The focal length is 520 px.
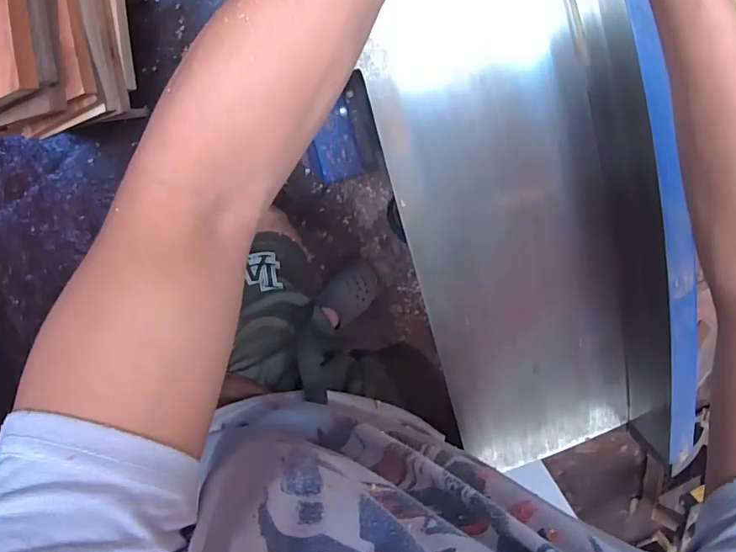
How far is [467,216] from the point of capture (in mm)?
478

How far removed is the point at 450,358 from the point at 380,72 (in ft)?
0.96

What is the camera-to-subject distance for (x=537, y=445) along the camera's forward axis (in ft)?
1.91

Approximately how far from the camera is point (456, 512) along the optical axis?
0.902ft

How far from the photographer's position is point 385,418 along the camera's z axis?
56.3cm

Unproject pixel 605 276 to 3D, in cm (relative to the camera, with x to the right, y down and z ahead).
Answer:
(25.0, 0.7, 51.1)

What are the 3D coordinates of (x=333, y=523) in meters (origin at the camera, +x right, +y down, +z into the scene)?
(-0.017, 0.114, 0.219)

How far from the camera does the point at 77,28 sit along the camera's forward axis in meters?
0.70

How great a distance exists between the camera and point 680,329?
42.4 centimetres

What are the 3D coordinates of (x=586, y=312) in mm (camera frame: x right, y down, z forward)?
(234, 45, 527)

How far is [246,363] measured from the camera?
579 mm

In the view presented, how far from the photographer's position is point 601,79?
41.4 cm

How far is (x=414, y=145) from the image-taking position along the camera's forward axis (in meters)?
0.45
